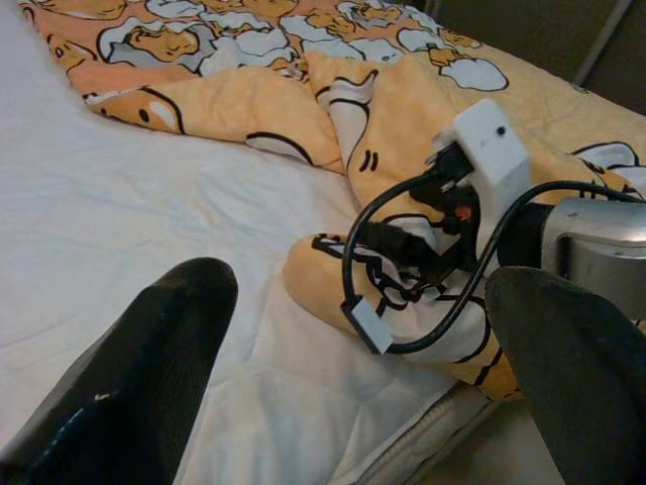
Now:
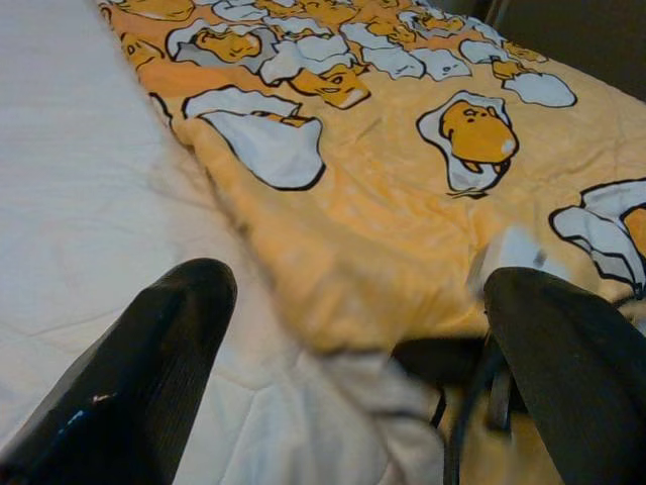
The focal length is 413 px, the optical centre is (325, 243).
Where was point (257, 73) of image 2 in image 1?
[196, 71]
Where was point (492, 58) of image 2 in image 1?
[428, 45]
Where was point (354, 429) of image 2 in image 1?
[310, 413]
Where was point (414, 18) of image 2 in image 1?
[353, 9]
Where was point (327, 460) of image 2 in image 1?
[285, 445]
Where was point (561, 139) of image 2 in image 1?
hidden
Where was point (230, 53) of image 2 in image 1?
[167, 51]
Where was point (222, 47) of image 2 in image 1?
[158, 46]
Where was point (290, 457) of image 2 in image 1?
[248, 446]
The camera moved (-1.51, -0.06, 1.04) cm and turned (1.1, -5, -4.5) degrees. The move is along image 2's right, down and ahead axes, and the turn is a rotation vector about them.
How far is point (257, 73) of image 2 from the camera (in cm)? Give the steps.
Same point in image 1: (196, 71)
Lens distortion: small
With the camera's turn undone = (196, 71) rotated by (-1.1, 5, 4.5) degrees = (248, 76)
Shift in x = 248 - 257 = -9 px, too small to triangulate
Depth ≈ 56.7 cm
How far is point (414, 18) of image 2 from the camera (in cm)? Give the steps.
Same point in image 1: (353, 9)
Lens distortion: small
With the camera's turn undone = (353, 9) rotated by (-1.1, 5, 4.5) degrees = (407, 21)
Shift in x = 407 - 414 = -7 px, too small to triangulate
Depth ≈ 88.7 cm
